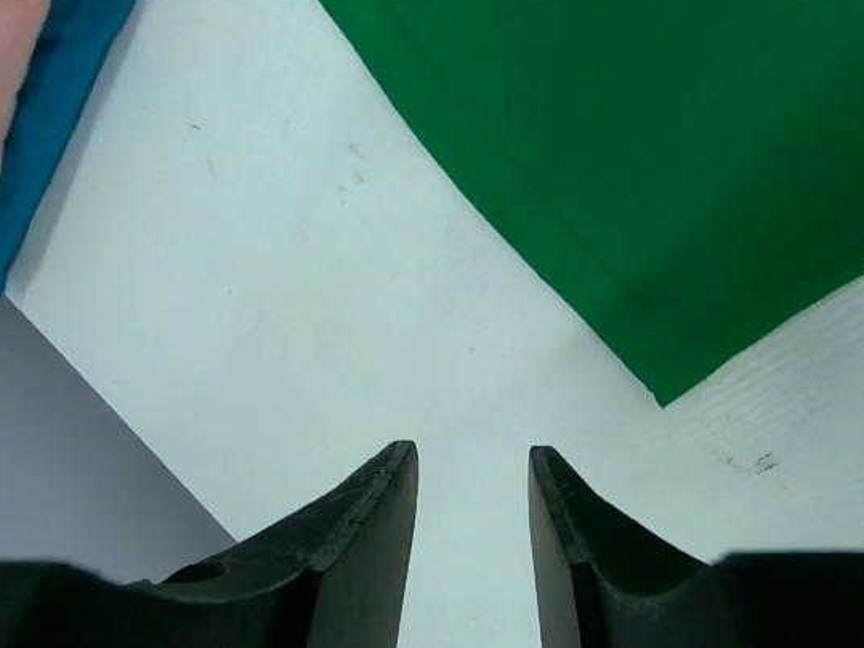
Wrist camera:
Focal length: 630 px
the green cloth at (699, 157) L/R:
right
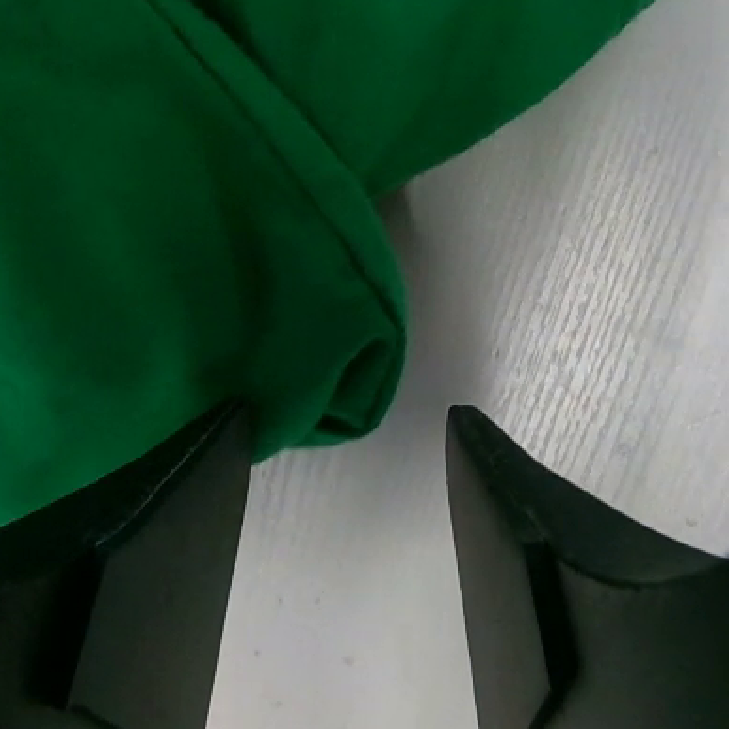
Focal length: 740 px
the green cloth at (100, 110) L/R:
left
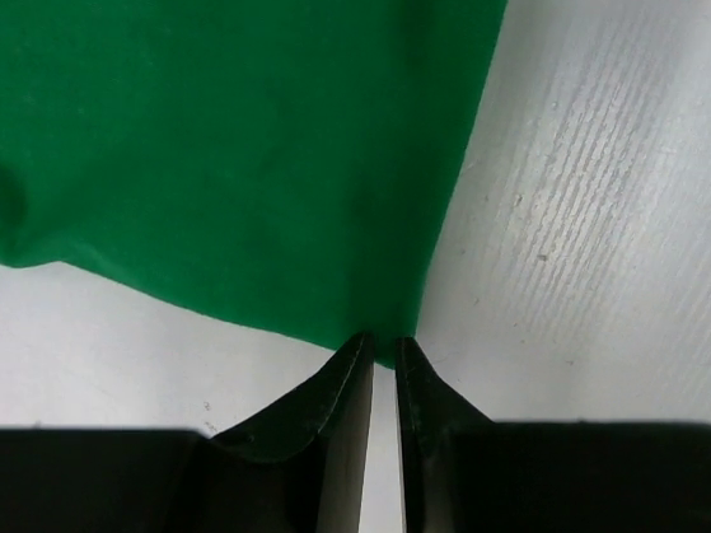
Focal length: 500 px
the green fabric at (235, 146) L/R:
left
